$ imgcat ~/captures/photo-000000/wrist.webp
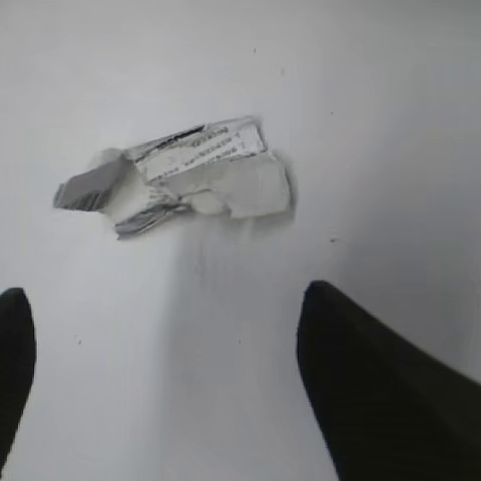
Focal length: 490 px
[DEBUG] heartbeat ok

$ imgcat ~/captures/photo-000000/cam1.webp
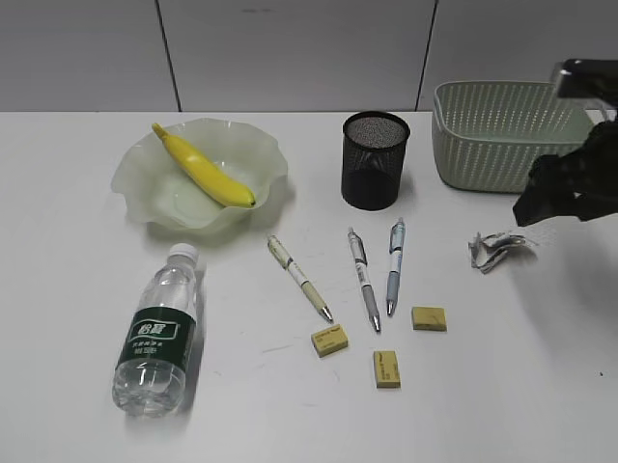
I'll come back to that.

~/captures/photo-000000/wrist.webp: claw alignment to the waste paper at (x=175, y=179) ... Right 0.5 cm; up 0.6 cm.
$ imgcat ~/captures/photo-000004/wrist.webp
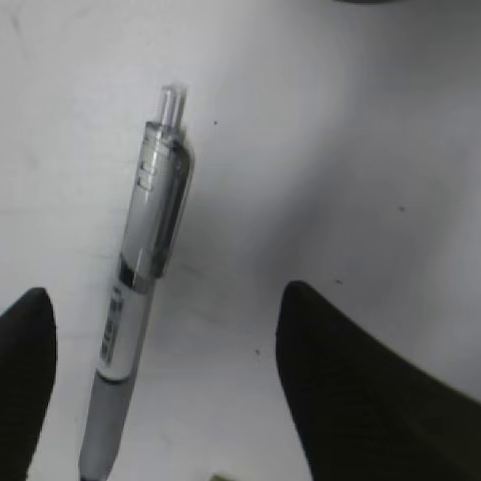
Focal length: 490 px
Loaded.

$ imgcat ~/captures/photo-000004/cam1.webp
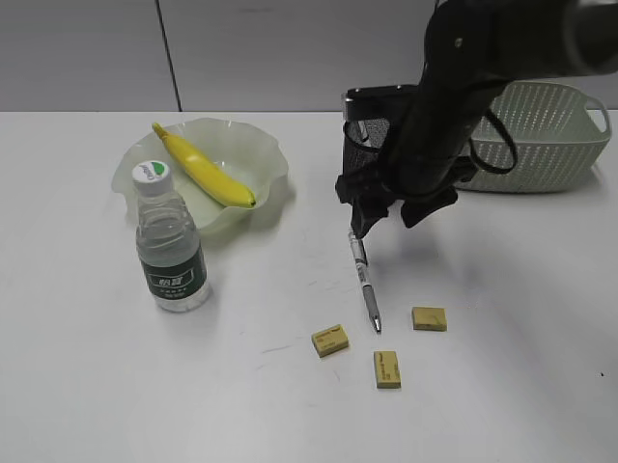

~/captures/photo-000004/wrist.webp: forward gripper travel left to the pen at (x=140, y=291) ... 3.6 cm.
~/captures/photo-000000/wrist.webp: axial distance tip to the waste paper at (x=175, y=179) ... 9.1 cm.
